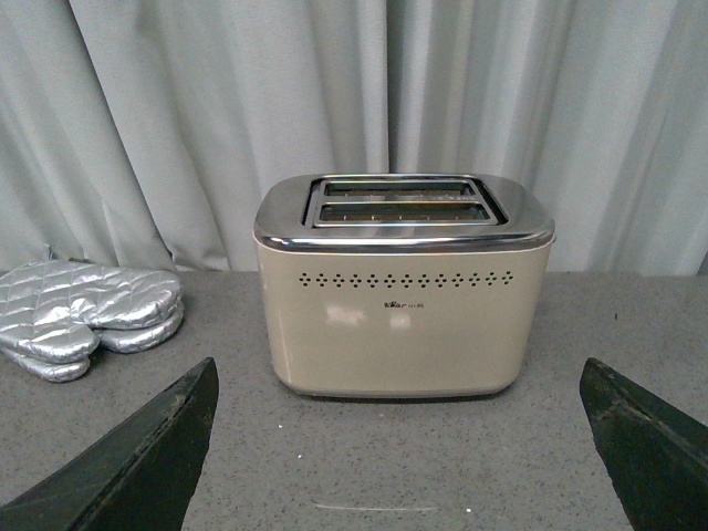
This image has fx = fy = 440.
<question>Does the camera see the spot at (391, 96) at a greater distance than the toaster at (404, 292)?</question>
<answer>yes</answer>
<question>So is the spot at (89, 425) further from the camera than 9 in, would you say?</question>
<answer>yes</answer>
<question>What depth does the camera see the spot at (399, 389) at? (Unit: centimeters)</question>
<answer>40.8 cm</answer>
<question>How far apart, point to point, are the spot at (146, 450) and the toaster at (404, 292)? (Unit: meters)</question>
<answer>0.288 m</answer>
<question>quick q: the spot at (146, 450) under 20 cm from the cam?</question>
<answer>yes</answer>
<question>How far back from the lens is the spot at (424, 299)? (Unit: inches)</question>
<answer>13.9 in</answer>
